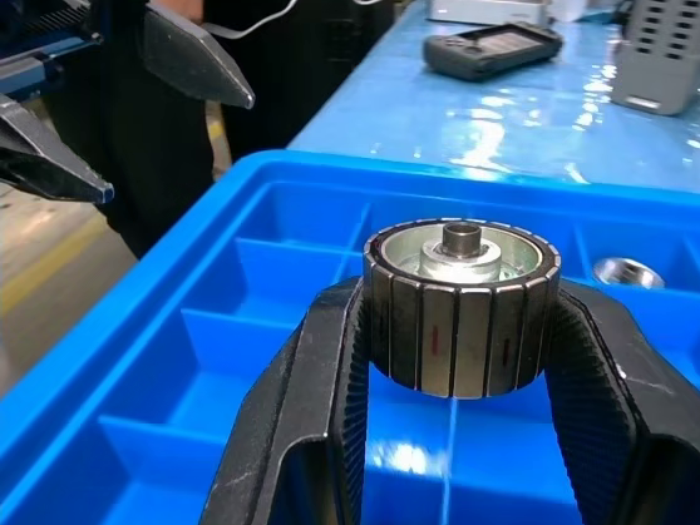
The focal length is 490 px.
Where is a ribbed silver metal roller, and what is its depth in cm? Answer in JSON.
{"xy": [461, 292], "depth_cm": 7.7}
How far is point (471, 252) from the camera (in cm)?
8.9
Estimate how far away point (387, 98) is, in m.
0.502
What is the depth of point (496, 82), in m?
0.559
